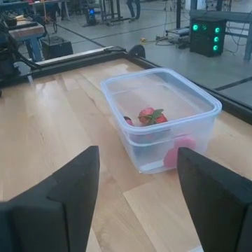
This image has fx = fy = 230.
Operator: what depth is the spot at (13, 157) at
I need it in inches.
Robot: about 14.1 inches
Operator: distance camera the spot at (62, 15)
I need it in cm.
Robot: about 474.3 centimetres
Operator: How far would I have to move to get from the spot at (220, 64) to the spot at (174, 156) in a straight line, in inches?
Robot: about 130.3 inches
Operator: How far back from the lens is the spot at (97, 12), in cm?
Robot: about 490.7 centimetres
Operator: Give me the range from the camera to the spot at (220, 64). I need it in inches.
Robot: about 126.5 inches
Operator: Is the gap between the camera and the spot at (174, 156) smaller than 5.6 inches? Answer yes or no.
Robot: no
